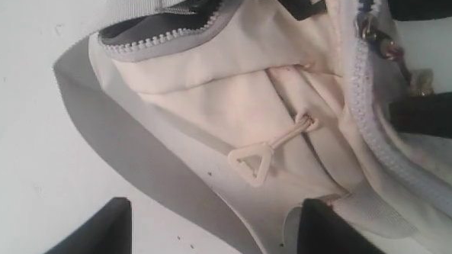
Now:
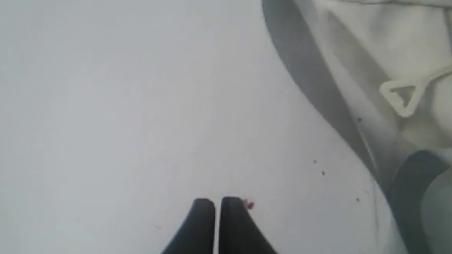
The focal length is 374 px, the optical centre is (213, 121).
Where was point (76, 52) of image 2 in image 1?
out of view
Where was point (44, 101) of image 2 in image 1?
out of view
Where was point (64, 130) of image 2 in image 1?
out of view
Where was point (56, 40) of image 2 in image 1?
out of view
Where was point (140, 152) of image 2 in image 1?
out of view
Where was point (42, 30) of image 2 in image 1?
out of view
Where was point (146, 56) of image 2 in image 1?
out of view
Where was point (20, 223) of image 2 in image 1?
out of view
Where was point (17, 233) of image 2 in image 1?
out of view
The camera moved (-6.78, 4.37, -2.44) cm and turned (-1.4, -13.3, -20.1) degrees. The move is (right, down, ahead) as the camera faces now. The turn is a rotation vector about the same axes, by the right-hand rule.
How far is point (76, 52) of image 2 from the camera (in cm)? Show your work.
Match in image 1: out of view, so can't triangulate
Depth by eye ≈ 29.5 cm
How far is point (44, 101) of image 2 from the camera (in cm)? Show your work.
Match in image 1: out of view, so can't triangulate
Depth by eye ≈ 29.1 cm
